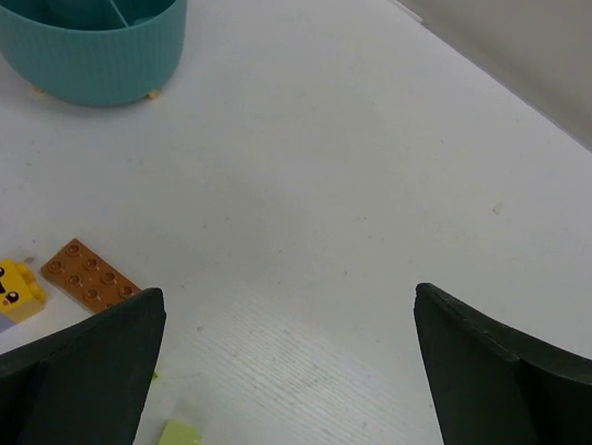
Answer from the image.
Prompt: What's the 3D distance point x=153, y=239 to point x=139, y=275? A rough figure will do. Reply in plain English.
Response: Best guess: 3 centimetres.

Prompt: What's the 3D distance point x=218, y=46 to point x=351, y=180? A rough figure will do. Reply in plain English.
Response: Best guess: 19 centimetres.

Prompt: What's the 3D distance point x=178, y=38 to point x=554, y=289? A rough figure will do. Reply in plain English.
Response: Best guess: 42 centimetres.

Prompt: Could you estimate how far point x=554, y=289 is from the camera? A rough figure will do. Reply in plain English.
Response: About 43 centimetres.

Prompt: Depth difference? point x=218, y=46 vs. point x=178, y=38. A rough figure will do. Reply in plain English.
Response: It's 8 centimetres deeper.

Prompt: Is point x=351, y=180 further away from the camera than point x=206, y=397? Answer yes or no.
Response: yes

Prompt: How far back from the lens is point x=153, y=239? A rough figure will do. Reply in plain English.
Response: Maybe 34 centimetres.

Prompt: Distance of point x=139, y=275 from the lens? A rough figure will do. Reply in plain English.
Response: The camera is 32 centimetres from point x=139, y=275.

